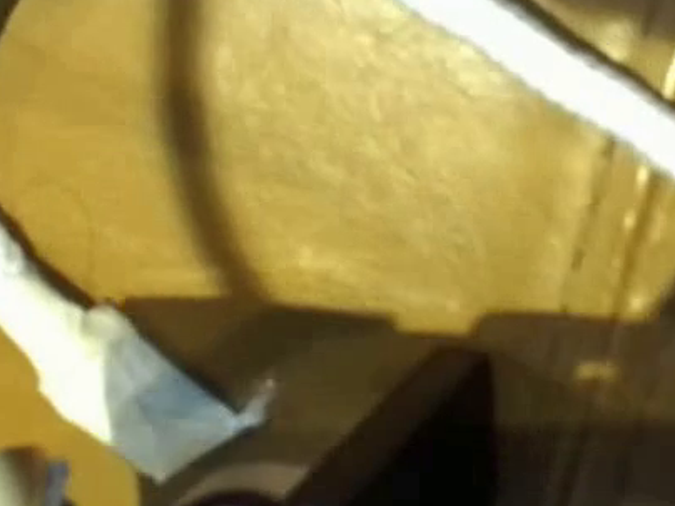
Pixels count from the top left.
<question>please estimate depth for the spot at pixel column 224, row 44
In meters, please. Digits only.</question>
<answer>0.141</answer>
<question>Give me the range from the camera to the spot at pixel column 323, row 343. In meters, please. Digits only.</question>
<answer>0.147</answer>
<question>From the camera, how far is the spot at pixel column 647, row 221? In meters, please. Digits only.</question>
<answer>0.132</answer>
